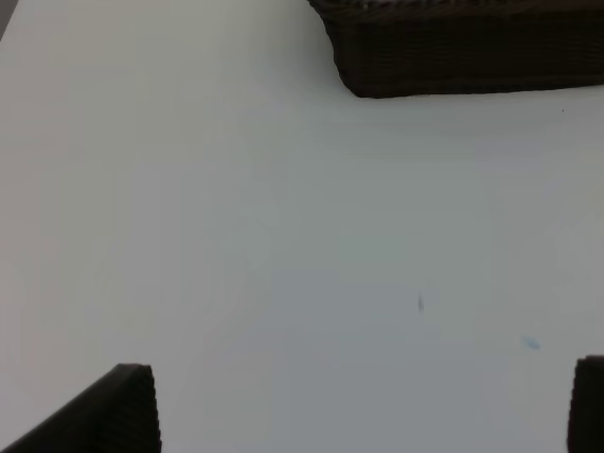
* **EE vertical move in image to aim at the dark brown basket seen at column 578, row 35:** Up.
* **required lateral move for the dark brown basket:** Right.
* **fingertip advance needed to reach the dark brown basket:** 39.8cm.
